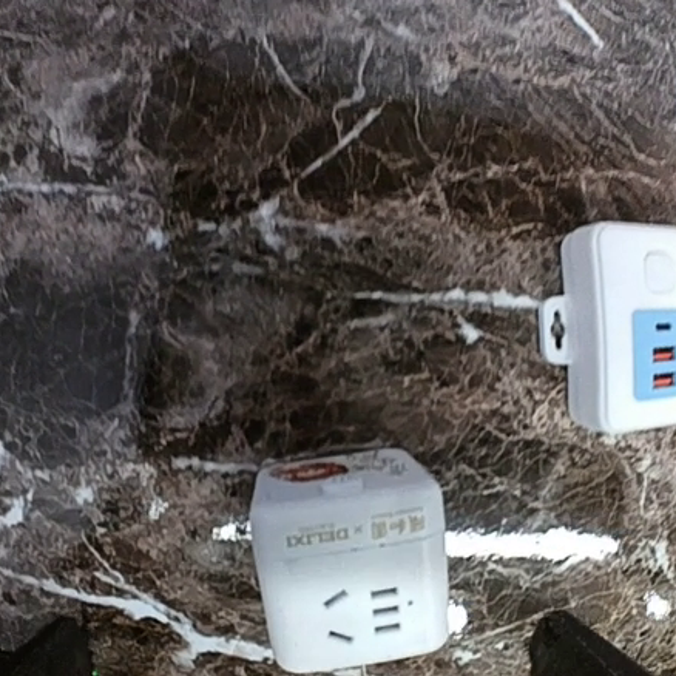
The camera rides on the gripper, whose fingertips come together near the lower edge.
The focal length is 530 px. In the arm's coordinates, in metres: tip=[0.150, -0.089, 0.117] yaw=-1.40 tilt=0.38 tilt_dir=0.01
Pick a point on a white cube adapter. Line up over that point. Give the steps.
White cube adapter: pixel (352, 561)
Going straight down, the gripper lands at: (306, 559)
Error right in the picture ≈ 0.013 m
Error up in the picture ≈ -0.001 m
Picture right, in the arm's axes = (cos(yaw), sin(yaw)) = (cos(-1.40), sin(-1.40)) = (0.170, -0.985)
Picture up, in the arm's axes = (-sin(yaw), cos(yaw)) = (0.985, 0.170)
Move = error right × picture right + error up × picture up = 0.013 × (0.170, -0.985) + (-0.001) × (0.985, 0.170) = (0.001, -0.013) m
Target = tip + move = (0.150, -0.089) + (0.001, -0.013) = (0.151, -0.102) m
Length of the move = √(0.001² + (-0.013)²) = 0.013 m
Lined up already (within 0.02 m)? 0.013 < 0.02, so yes
